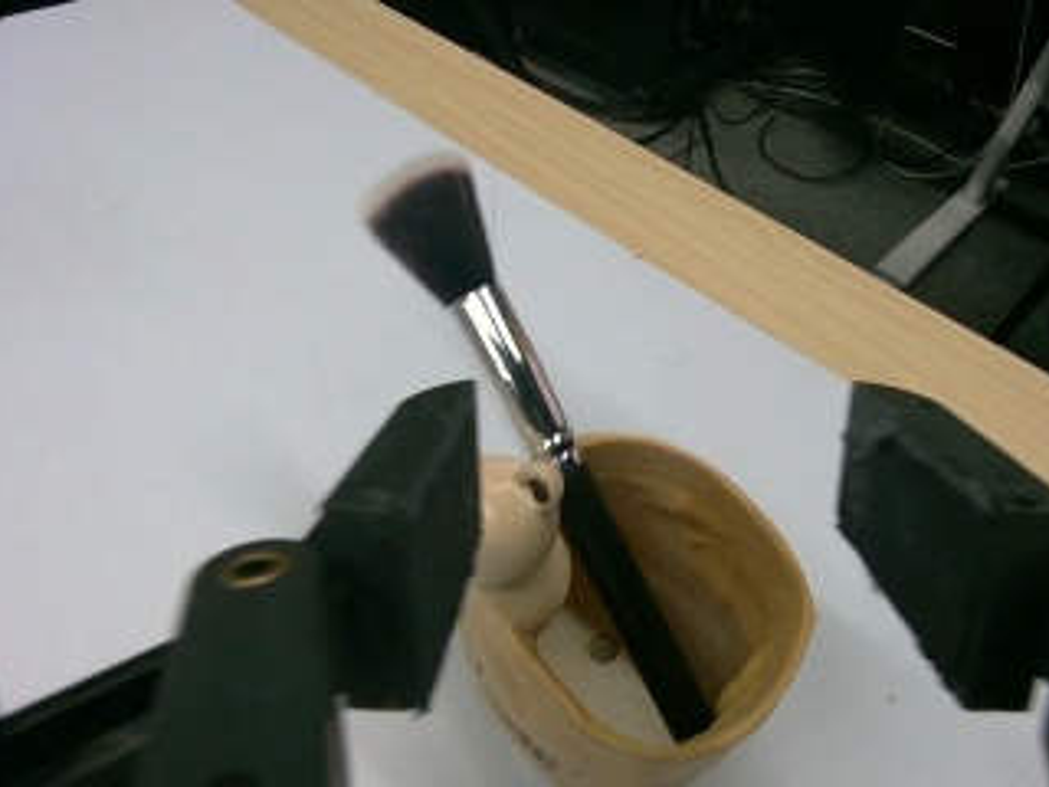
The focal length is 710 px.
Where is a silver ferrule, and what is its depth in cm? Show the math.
Position in the image: (490, 319)
Edges: (473, 290), (569, 469)
Span in the image = sqrt((569 - 473)^2 + (469 - 290)^2) = 203 px
Actual span ≈ 4.6 cm
Distance from the camera = focal length * actual span / span in the image = 710 * 4.6 / 203 = 16.1 cm
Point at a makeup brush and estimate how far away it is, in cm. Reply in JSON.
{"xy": [421, 218], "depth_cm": 15.6}
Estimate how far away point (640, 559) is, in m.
0.21
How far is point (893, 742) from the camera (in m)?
0.21
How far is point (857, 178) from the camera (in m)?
1.55
